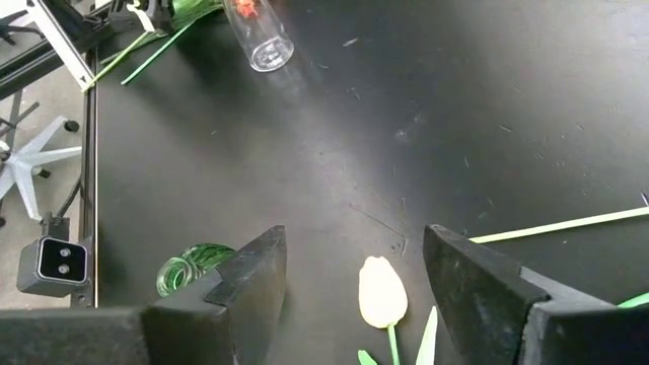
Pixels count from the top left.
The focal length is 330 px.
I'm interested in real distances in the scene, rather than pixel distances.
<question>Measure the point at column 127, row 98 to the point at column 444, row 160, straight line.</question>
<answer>441 mm</answer>
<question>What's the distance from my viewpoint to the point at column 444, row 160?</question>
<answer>283 mm</answer>
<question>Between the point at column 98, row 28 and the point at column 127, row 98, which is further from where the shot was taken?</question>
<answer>the point at column 98, row 28</answer>
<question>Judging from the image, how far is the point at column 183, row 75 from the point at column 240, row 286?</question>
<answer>462 mm</answer>
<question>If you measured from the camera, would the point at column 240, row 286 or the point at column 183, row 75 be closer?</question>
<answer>the point at column 240, row 286</answer>
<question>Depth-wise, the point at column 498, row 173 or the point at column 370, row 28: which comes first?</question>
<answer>the point at column 498, row 173</answer>
